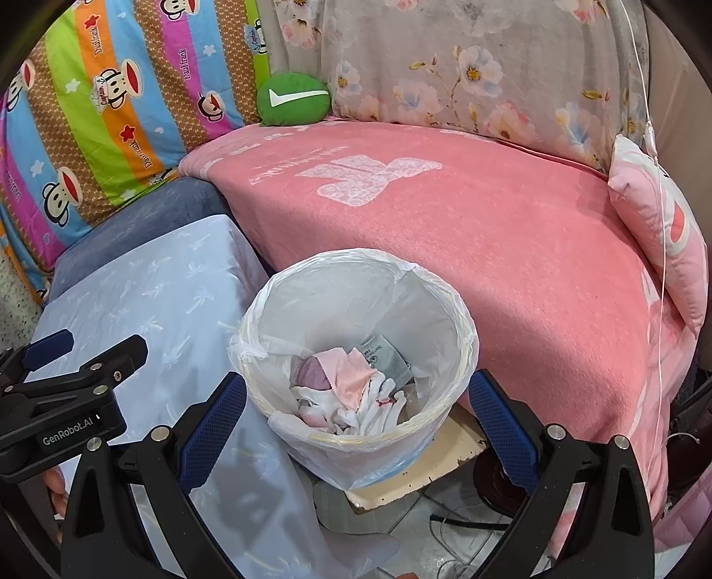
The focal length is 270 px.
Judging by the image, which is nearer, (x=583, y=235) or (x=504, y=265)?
(x=504, y=265)

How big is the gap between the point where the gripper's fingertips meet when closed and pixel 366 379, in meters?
0.277

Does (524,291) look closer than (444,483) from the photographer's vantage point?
Yes

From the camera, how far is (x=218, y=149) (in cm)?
86.4

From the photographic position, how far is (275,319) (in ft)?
1.111

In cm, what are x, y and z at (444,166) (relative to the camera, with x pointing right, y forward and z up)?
(18.6, 52.4, 28.6)

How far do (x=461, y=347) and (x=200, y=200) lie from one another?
0.846 meters

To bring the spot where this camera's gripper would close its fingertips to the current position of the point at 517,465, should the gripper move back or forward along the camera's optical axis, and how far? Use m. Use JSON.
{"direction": "back", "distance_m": 0.062}

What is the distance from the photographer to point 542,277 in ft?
0.910

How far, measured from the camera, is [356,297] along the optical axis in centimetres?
40.6

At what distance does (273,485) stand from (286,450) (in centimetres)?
5.5

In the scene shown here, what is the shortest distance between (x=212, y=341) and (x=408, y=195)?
0.368 m

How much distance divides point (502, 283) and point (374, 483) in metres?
0.265

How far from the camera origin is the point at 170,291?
1.200 ft

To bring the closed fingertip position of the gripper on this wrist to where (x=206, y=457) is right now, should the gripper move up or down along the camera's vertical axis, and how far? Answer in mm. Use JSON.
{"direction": "down", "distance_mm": 17}

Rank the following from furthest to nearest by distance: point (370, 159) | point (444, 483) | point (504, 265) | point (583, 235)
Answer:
point (444, 483) → point (370, 159) → point (583, 235) → point (504, 265)

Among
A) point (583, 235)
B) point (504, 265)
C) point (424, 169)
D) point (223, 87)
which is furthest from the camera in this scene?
point (223, 87)

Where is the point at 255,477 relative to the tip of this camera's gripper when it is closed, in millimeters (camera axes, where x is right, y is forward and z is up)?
(-88, 58, -115)

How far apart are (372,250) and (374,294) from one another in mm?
68

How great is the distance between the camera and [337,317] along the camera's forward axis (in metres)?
0.430

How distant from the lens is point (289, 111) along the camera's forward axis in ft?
3.308

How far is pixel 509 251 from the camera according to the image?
1.031 feet

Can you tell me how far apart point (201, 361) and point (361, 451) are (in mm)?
204

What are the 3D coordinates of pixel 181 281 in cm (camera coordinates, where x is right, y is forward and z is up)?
(-28.6, 38.1, 2.9)

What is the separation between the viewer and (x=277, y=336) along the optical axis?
34.8 cm

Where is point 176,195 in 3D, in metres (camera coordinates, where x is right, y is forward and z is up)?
(-0.617, 0.741, 0.354)

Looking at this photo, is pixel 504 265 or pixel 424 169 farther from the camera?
pixel 424 169
